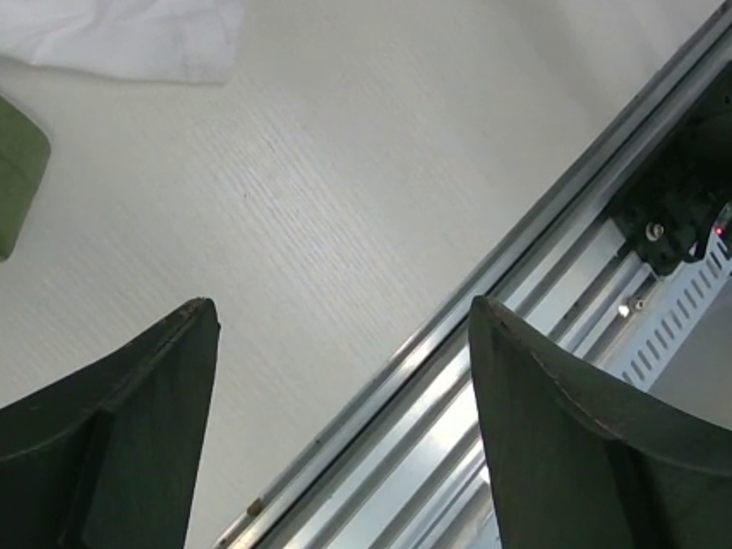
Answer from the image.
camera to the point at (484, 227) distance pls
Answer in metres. 0.429 metres
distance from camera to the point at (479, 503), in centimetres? 42.2 centimetres
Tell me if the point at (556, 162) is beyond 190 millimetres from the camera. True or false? True
